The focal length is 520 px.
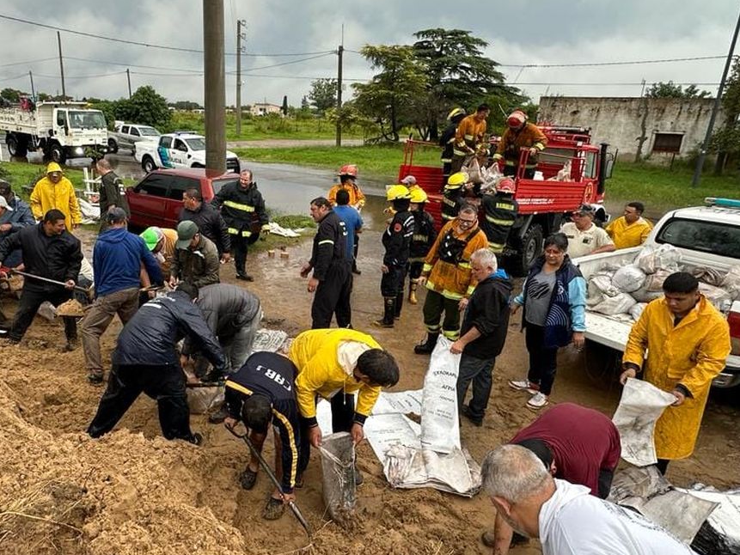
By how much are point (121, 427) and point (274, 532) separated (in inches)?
61.4

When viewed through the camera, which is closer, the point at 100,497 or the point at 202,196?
the point at 100,497

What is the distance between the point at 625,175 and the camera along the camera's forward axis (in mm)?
23701

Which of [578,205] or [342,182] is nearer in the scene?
[342,182]

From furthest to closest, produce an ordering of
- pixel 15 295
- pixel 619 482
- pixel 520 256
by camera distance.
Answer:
pixel 520 256 > pixel 15 295 > pixel 619 482

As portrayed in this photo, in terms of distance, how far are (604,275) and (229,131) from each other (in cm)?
3812

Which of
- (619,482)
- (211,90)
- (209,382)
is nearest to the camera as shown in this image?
(619,482)

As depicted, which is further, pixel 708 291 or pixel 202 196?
pixel 202 196

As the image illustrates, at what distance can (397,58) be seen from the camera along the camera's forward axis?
3193cm

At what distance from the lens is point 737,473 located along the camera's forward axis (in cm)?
424

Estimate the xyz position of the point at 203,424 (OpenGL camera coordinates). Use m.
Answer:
(-1.33, -1.15, -3.96)

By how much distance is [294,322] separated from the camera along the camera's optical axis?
622 cm

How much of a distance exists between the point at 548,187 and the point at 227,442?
675 centimetres

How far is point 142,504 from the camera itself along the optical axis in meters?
2.51

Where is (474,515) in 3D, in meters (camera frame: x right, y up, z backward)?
(0.61, -1.47, -3.36)

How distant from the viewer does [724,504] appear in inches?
134

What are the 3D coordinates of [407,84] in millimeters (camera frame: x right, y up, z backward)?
(2009, 11636, -31983)

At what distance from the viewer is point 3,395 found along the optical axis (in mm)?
3444

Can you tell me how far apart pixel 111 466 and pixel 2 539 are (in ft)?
2.06

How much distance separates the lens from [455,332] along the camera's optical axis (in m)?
4.77

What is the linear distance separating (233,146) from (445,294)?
27.6 metres

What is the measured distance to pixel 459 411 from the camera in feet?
14.2

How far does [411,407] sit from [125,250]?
9.36 ft
